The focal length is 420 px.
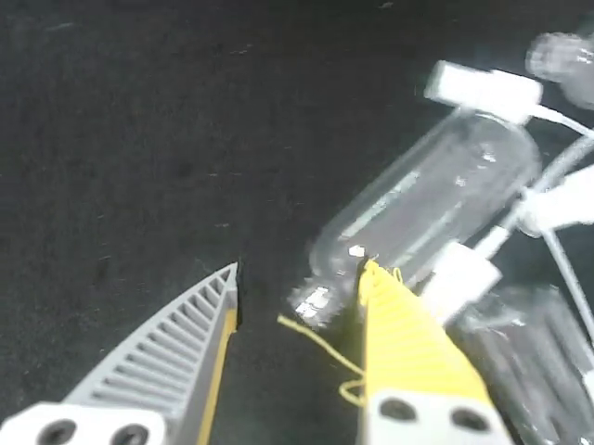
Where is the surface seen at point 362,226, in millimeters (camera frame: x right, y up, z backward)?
(31, -4, -169)

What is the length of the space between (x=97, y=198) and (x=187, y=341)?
0.121m

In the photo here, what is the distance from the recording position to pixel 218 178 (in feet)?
0.645

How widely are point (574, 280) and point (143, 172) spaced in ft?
0.676

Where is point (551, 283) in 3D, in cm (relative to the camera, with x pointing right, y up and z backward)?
(12.2, -3.1, -19.5)

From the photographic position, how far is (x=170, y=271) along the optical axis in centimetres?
19.2

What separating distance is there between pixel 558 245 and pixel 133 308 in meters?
0.196

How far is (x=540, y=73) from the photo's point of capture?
0.640 feet

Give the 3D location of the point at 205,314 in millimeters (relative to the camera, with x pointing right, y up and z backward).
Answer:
(-21, -26, -112)

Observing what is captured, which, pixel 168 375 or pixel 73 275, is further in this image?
pixel 73 275

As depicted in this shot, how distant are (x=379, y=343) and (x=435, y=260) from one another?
0.286 ft

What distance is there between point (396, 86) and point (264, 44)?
0.217ft

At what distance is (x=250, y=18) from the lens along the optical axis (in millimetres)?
204

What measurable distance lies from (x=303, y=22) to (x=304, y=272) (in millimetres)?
120

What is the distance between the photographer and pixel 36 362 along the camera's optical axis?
0.187 m

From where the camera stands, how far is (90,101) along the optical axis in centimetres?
19.9

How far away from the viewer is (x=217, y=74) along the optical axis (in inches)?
7.92

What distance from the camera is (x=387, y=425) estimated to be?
7.3cm

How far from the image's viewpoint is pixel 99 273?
0.628ft

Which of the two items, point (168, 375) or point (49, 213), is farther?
point (49, 213)

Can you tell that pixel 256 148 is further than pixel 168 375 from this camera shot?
Yes
